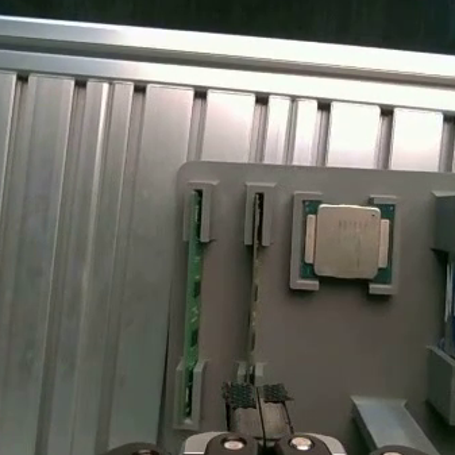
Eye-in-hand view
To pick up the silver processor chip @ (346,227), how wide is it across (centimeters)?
approximately 3.8 centimeters
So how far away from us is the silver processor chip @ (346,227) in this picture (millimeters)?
approximately 316 millimeters
